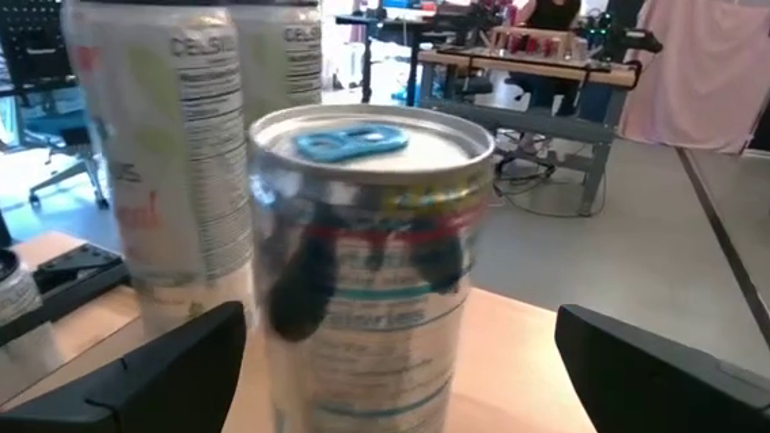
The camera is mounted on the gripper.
| TCP aim correction toward the white can at [167, 79] | 7.9 cm left / 5.6 cm up |
| jaw tips to the white can at [167, 79] forward along the gripper's pointing direction | 6.1 cm |
